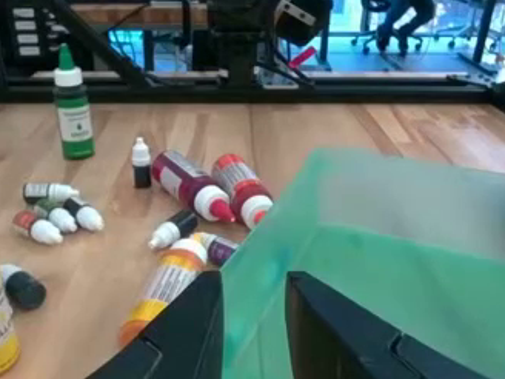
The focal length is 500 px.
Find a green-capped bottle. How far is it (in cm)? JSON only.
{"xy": [76, 105], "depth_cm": 52.4}
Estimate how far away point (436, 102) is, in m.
0.727
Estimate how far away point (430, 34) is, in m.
3.831
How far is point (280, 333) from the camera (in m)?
0.307
